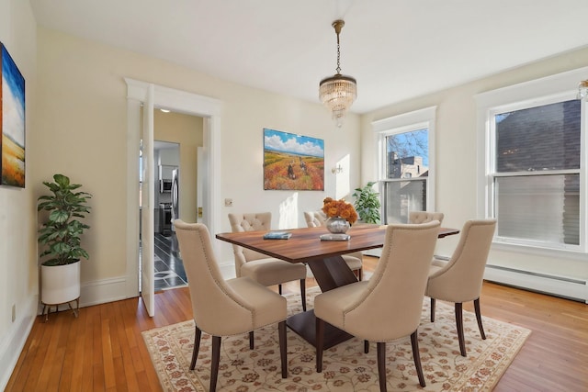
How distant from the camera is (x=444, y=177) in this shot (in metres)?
4.36

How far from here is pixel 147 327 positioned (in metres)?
2.46

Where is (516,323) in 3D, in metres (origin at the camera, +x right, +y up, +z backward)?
(2.05, -1.18, -2.54)

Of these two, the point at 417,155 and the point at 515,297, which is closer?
the point at 515,297

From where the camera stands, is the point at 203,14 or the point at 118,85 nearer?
the point at 203,14

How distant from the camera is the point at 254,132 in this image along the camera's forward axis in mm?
4168

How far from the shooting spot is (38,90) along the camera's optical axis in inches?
107

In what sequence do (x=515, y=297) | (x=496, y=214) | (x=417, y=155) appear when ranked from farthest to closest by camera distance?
(x=417, y=155), (x=496, y=214), (x=515, y=297)

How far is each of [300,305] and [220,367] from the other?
3.92ft

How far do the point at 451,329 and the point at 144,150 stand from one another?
11.1 ft

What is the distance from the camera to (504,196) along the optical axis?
3785 mm

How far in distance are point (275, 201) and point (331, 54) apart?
2.23 m

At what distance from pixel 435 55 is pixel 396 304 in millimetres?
3096

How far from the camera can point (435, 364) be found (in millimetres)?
1899

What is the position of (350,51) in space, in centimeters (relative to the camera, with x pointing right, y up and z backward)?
(65, 166, -317)

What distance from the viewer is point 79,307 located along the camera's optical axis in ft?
9.36

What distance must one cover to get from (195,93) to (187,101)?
0.18 meters

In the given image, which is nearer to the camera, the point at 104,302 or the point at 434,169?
the point at 104,302

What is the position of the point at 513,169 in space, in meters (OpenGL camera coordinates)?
(2.93, 0.36, -3.69)

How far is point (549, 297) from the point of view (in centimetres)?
319

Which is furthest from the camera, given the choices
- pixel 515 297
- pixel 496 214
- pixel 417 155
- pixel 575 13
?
pixel 417 155

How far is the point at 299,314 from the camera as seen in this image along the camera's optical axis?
8.36 feet

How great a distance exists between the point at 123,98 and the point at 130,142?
0.50 meters
